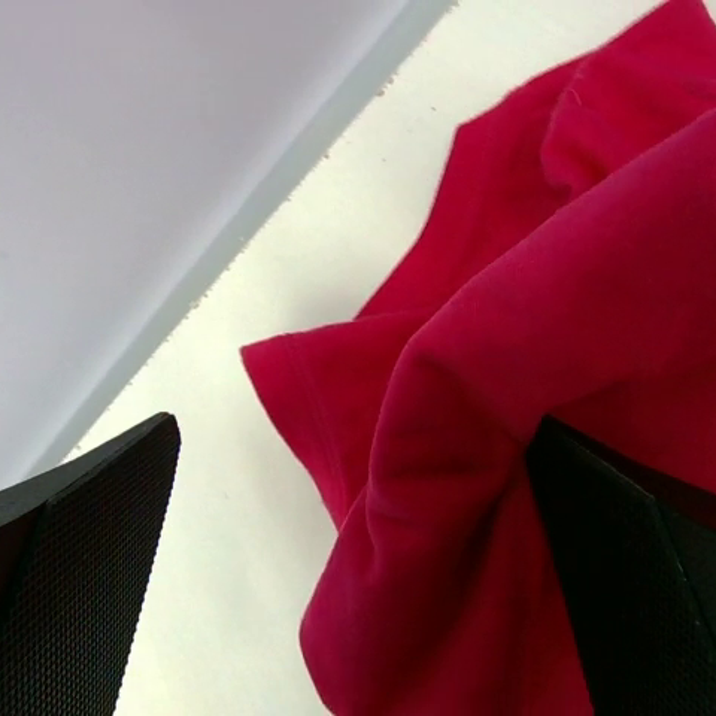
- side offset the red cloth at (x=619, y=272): right 5.2 cm
